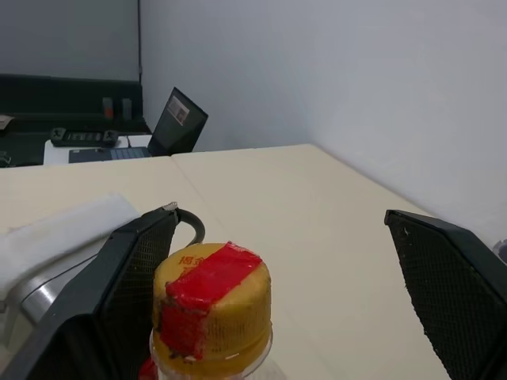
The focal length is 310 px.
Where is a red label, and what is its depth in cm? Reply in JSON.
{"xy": [192, 294], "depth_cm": 6.5}
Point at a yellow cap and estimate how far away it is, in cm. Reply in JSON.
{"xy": [236, 324], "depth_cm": 6.5}
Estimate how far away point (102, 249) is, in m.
0.070
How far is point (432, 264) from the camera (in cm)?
7.7
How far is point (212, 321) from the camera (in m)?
0.063
